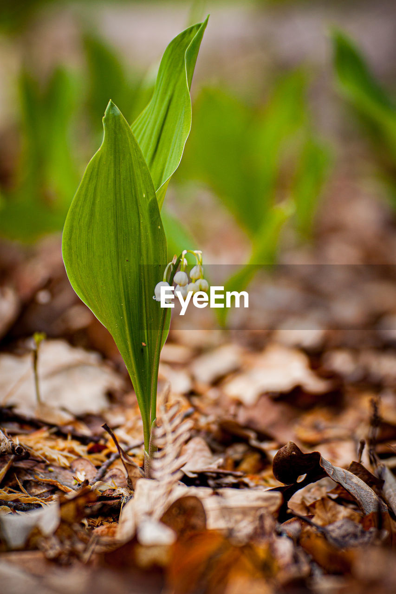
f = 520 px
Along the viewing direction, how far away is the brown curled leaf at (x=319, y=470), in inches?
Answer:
7.9 inches
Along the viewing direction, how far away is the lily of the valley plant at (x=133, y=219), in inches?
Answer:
7.7 inches
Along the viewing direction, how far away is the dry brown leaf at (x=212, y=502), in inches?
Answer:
6.9 inches
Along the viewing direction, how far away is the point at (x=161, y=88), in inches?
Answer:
8.3 inches
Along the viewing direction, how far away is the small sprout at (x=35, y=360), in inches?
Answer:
10.1 inches
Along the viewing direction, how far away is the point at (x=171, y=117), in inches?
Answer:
8.2 inches
